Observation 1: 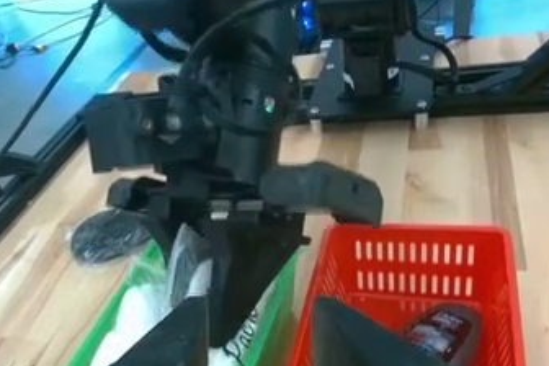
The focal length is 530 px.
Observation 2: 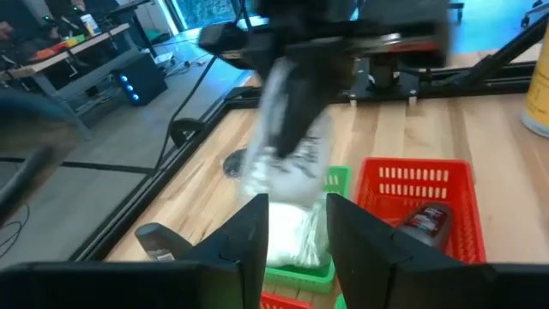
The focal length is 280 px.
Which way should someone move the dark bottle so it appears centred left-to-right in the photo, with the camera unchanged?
Left.
